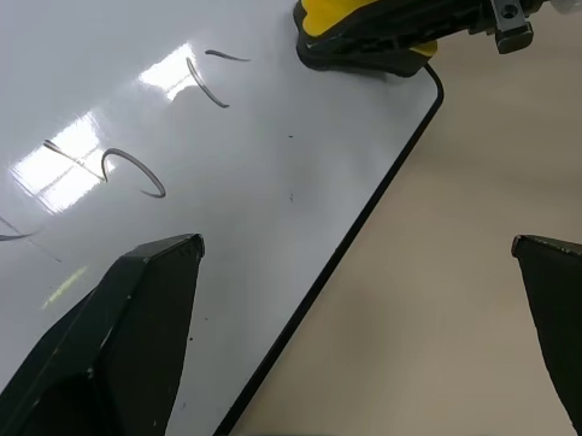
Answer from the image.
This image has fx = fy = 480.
(1) How far into the scene is the spot at pixel (341,63), counting from the camera?
A. 224 mm B. 416 mm
Solution: A
(2) Let me know whether the spot at pixel (68,337) is farther from the camera than 51 mm.
A. No B. Yes
Solution: B
(3) Is the camera more than 300 mm away from the spot at pixel (329,223)?
A. No B. Yes
Solution: A
